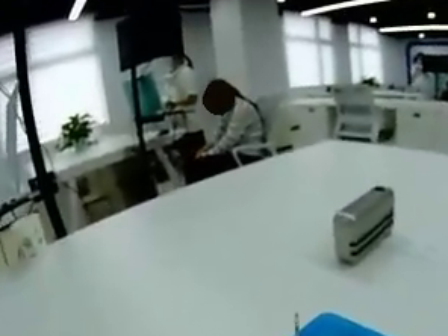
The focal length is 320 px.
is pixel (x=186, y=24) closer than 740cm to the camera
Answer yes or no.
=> yes
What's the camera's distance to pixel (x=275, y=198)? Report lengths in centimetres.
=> 62.8
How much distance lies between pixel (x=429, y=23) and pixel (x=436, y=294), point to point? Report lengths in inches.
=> 248.0
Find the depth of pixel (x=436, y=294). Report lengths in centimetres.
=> 26.4
